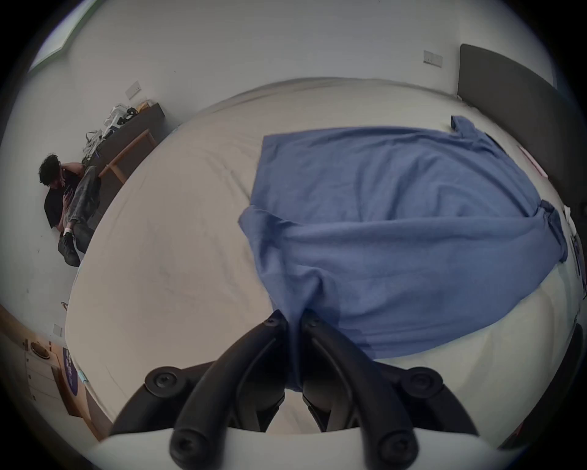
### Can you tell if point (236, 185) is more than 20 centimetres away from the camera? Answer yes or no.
yes

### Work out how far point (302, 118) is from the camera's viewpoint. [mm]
378 millimetres

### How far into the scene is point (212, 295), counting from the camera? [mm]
162 millimetres

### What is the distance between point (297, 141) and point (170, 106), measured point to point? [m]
1.350 metres

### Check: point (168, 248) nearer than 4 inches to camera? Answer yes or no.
no

